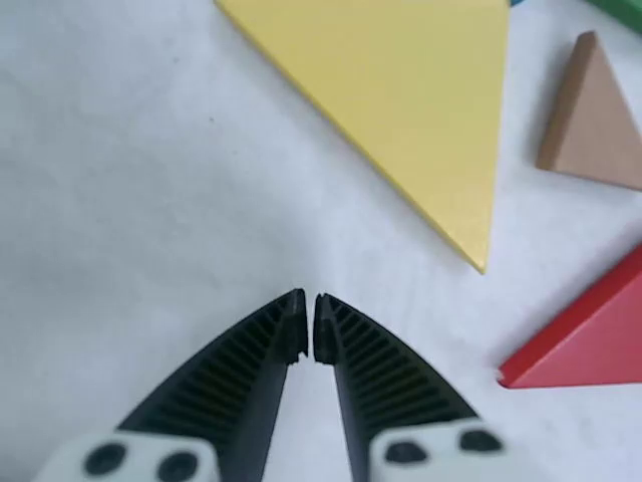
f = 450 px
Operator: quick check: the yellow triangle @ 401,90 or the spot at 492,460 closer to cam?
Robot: Going with the spot at 492,460.
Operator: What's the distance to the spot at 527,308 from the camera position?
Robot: Roughly 0.133 m.
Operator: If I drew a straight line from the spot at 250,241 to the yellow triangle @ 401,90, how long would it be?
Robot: About 0.055 m.
